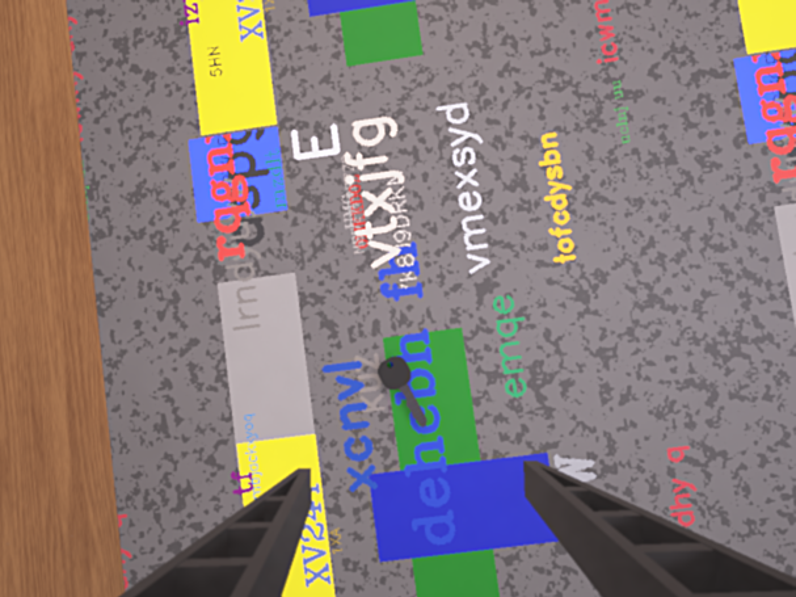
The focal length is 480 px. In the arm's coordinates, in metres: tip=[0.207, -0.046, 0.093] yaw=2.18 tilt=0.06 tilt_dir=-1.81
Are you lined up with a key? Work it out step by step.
Key: at (400, 382)
Spot straight below the gripper: (405, 403)
Error right in the picture ≈ -0.002 m
Error up in the picture ≈ 0.014 m
Picture right, in the arm's axes = (cos(yaw), sin(yaw)) = (cos(2.18), sin(2.18)) = (-0.572, 0.820)
Picture up, in the arm's axes = (-sin(yaw), cos(yaw)) = (-0.820, -0.572)
Move = error right × picture right + error up × picture up = -0.002 × (-0.572, 0.820) + 0.014 × (-0.820, -0.572) = (-0.010, -0.010) m
New position = tip + move = (0.207, -0.046) + (-0.010, -0.010) = (0.197, -0.056) m
Distance to move = √((-0.010)² + (-0.010)²) = 0.014 m
Lined up (within 0.02 m)? 0.014 < 0.02, so yes
